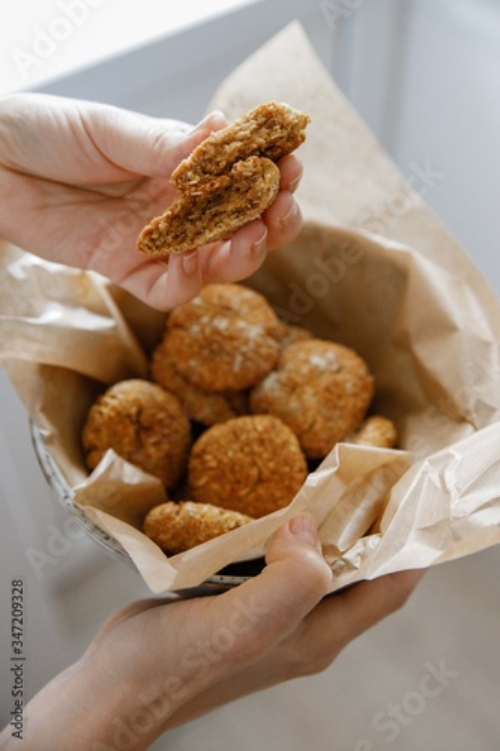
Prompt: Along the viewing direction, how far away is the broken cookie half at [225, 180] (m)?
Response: 0.489

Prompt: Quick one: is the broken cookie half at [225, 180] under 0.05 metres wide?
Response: yes

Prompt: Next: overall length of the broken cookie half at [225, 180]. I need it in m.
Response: 0.075

